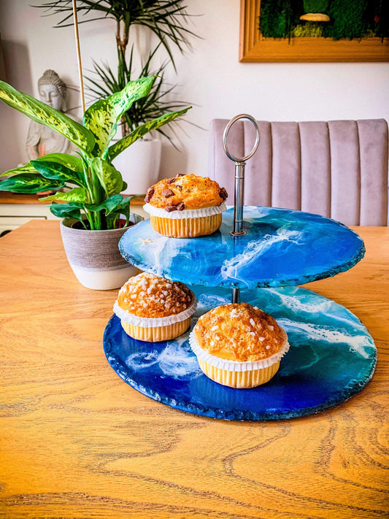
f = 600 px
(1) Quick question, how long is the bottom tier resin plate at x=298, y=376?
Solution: 26.2 centimeters
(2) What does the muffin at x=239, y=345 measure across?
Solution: 8.0 centimeters
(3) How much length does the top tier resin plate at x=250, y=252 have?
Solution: 23.0 centimeters
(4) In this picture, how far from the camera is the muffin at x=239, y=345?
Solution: 57.2 centimeters
